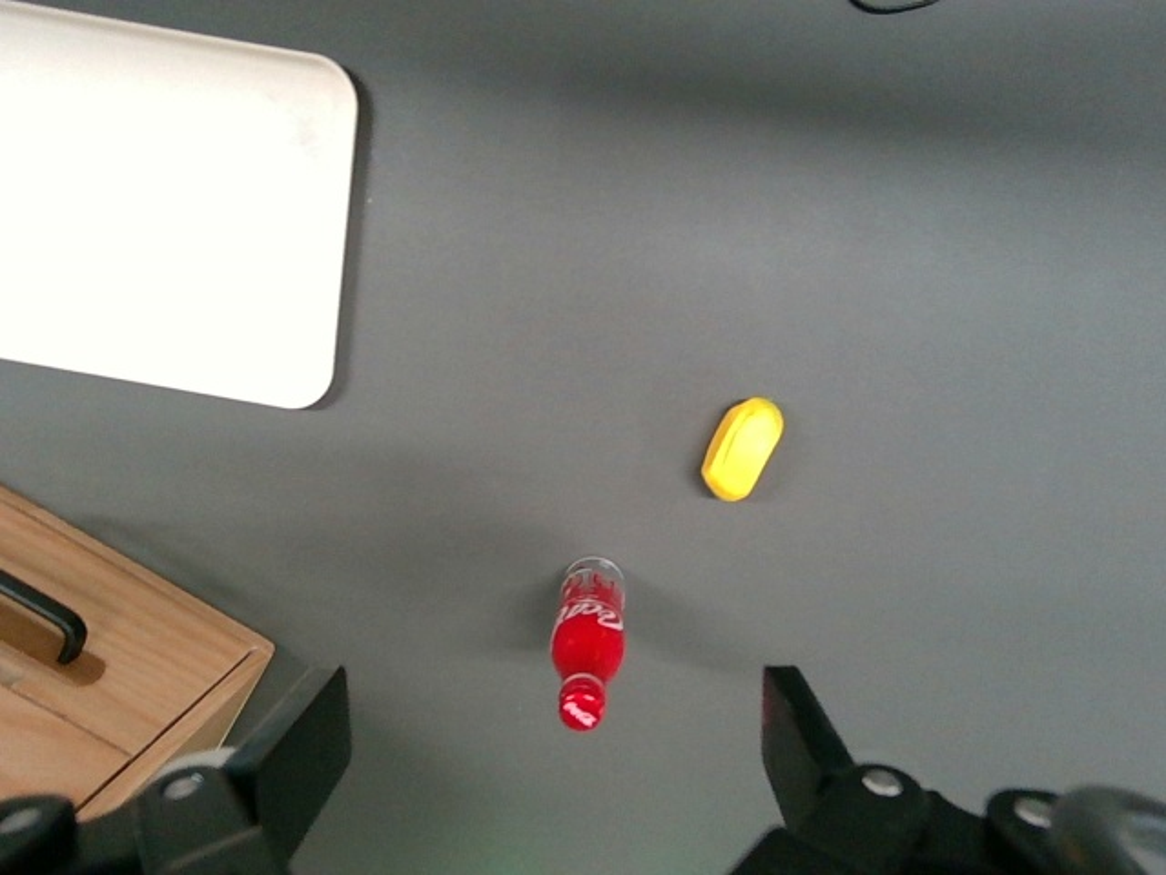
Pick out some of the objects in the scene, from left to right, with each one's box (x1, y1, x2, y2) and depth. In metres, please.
1. wooden drawer box: [0, 489, 273, 817], 0.515 m
2. white tray: [0, 0, 357, 408], 0.541 m
3. red soda bottle: [550, 558, 625, 731], 0.468 m
4. yellow plastic object: [701, 397, 783, 501], 0.523 m

